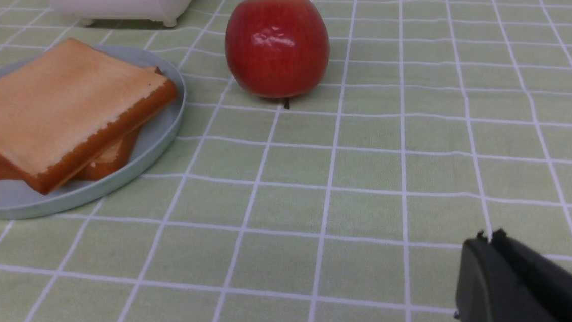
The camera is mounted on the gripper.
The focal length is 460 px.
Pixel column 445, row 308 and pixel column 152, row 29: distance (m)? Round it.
0.39 metres.

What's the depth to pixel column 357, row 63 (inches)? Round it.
16 inches.

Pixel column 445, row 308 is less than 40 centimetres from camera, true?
Yes.

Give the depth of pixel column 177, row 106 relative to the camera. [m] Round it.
0.36 metres.

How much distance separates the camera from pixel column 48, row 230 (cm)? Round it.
29 centimetres.

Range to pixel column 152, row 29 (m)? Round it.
0.48 metres.

